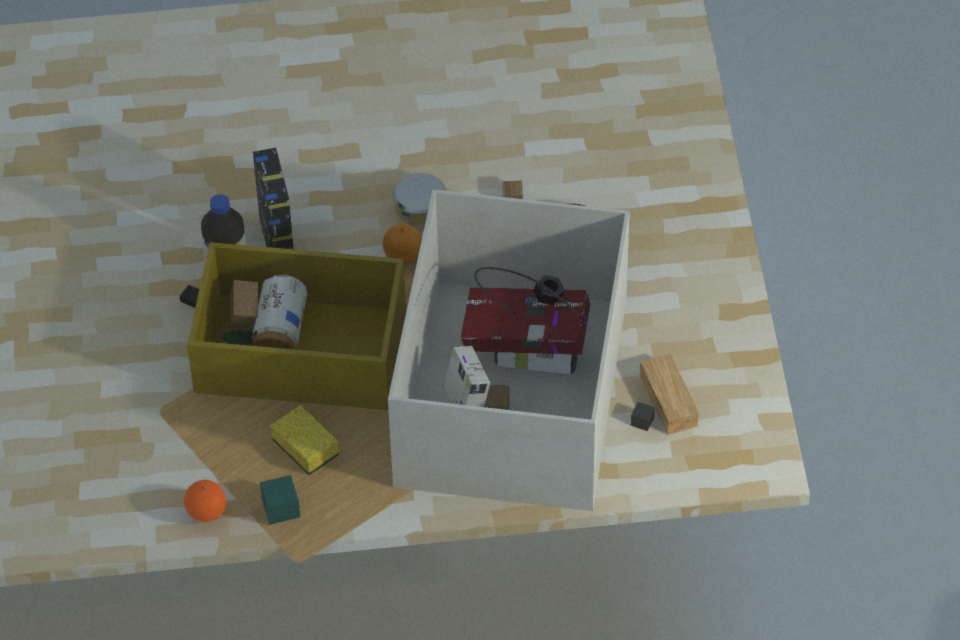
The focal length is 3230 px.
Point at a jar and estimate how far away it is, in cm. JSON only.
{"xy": [280, 313], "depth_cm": 489.2}
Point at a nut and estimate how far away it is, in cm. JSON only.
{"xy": [550, 284], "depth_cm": 487.4}
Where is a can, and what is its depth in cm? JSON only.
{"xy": [415, 196], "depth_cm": 512.4}
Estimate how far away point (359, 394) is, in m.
4.885
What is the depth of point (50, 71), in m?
5.348
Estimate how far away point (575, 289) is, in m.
5.017
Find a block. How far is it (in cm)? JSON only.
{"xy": [669, 394], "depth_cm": 487.7}
